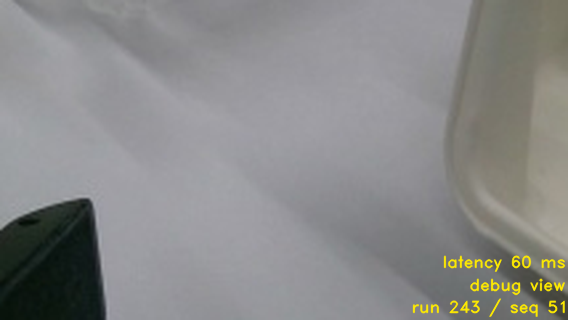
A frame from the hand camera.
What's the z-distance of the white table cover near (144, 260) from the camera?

15.4 cm

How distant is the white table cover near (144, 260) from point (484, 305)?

8.7 cm

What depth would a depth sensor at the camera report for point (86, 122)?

19.7 cm

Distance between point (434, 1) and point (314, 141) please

8.7 cm

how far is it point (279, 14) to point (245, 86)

4.4 cm

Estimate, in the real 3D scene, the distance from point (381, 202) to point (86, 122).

10.4 cm

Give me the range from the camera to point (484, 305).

13.1 cm

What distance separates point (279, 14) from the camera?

22.9 cm

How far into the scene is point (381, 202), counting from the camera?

15.7 cm

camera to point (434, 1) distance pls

22.3 cm

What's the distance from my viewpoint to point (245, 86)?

20.1 cm

